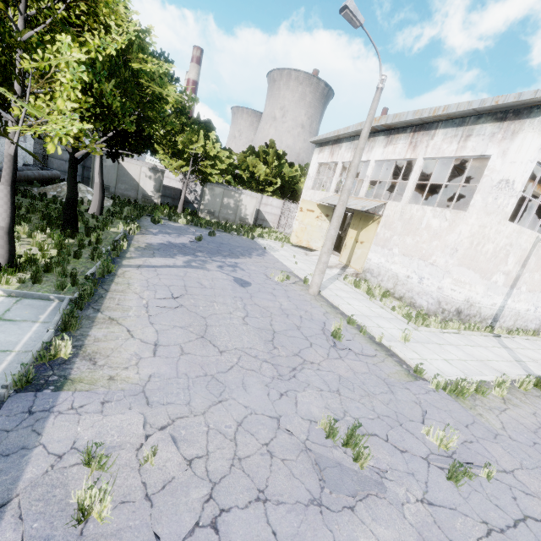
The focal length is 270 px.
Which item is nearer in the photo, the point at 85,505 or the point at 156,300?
the point at 85,505

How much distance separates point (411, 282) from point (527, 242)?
542cm

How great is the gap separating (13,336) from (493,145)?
17805 millimetres

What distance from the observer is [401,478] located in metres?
4.23

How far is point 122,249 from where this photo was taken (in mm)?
11164

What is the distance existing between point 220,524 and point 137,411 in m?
1.96

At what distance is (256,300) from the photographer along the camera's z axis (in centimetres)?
976

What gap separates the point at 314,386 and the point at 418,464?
2158mm

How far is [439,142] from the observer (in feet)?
48.1

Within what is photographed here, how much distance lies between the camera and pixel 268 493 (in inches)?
138

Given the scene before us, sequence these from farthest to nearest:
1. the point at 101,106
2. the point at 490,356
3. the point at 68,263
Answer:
the point at 490,356, the point at 68,263, the point at 101,106

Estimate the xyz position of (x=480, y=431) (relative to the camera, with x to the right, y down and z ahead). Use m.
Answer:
(4.60, 3.53, 5.93)

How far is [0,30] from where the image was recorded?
4.80 metres

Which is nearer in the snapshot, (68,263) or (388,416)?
(388,416)

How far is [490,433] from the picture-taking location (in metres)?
5.97

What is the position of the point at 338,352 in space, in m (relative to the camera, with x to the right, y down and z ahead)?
(1.92, 2.33, 7.63)

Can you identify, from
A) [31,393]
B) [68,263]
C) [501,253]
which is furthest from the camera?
[501,253]

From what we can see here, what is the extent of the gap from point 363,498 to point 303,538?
113 cm

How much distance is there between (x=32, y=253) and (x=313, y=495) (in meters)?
9.20

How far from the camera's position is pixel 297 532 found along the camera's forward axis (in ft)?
10.4

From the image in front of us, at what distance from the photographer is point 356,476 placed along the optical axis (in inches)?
158

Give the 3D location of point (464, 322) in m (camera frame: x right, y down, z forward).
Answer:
(9.73, 2.61, 13.56)

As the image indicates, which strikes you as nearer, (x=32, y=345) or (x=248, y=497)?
(x=248, y=497)
